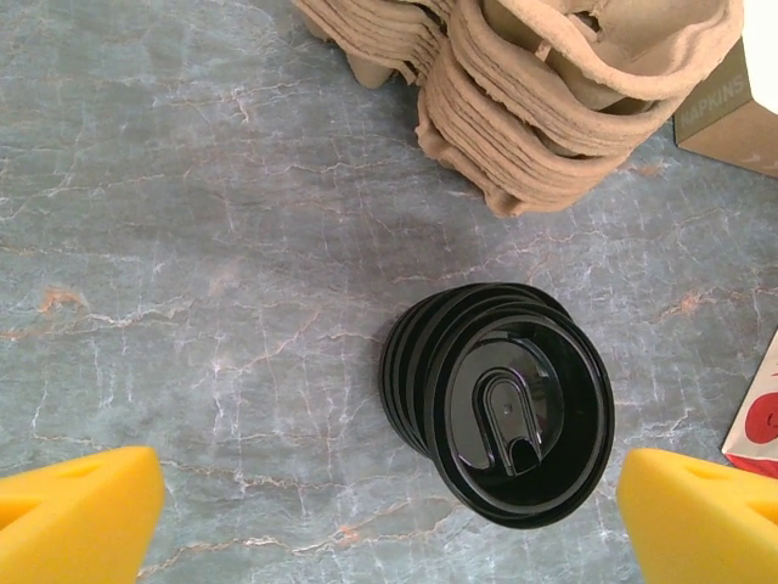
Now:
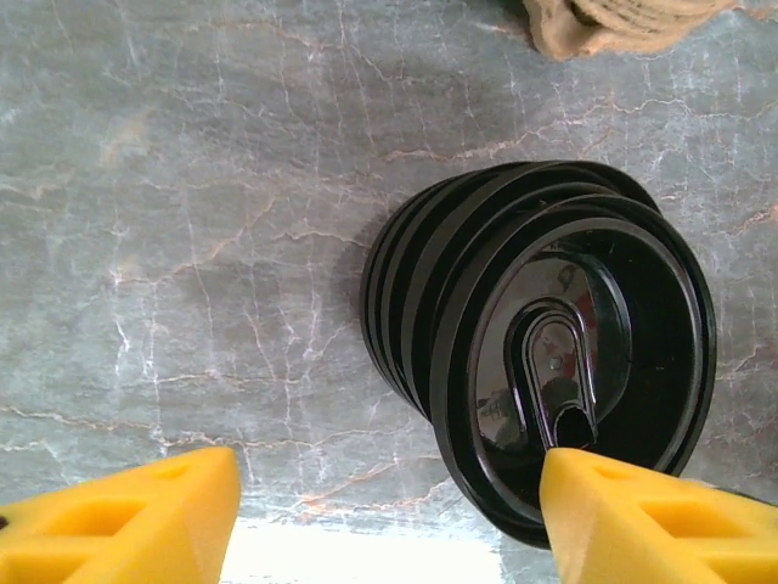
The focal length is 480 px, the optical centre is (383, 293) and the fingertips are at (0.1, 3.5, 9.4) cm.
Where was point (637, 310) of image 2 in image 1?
[562, 375]
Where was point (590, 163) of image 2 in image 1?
[513, 284]
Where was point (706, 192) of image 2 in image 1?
[628, 294]
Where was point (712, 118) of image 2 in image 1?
[625, 242]
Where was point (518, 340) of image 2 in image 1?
[480, 395]
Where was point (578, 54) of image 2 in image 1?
[509, 215]
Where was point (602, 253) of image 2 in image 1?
[531, 337]
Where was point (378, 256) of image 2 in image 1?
[389, 347]
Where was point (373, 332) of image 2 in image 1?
[388, 398]
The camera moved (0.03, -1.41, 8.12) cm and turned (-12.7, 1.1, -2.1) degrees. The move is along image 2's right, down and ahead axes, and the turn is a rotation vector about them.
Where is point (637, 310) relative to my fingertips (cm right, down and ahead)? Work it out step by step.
In image 1: (562, 375)
Lens distortion: small
Without the rotation = (562, 375) rotated by (12.7, -1.1, 2.1) degrees = (548, 274)
Disparity in x = 548 - 637 = -89 px
Pixels from centre = 548 - 383 = 165 px
Depth = (focal length * move right - pixels from centre * move ahead) / disparity = (480 * 0.03 - 165 * 8.12) / (-89) = (14.4 - 1339.8) / (-89) = -1325.4 / (-89) = 14.9 cm
Right of the camera = (x - centre x) * depth / focal length = (637 - 383) * 14.9 / 480 = 7.9 cm
Down from the camera = (y - centre y) * depth / focal length = (310 - 293) * 14.9 / 480 = 0.5 cm
From the fingertips = (right, down, depth) - fingertips = (7.9, 0.5, 14.9) - (0.1, 3.5, 9.4) = (7.8, -3.0, 5.5) cm
Between the fingers? no
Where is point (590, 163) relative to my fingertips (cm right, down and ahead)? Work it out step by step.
In image 1: (513, 284)
Lens distortion: small
Without the rotation = (513, 284) rotated by (12.7, -1.1, 2.1) degrees = (509, 180)
Disparity in x = 509 - 590 = -81 px
Pixels from centre = 509 - 383 = 126 px
Depth = (focal length * move right - pixels from centre * move ahead) / disparity = (480 * 0.03 - 126 * 8.12) / (-81) = (14.4 - 1023.12) / (-81) = -1008.72 / (-81) = 12.5 cm
Right of the camera = (x - centre x) * depth / focal length = (590 - 383) * 12.5 / 480 = 5.4 cm
Down from the camera = (y - centre y) * depth / focal length = (163 - 293) * 12.5 / 480 = -3.4 cm
From the fingertips = (right, down, depth) - fingertips = (5.4, -3.4, 12.5) - (0.1, 3.5, 9.4) = (5.3, -6.9, 3.1) cm
Between the fingers? no
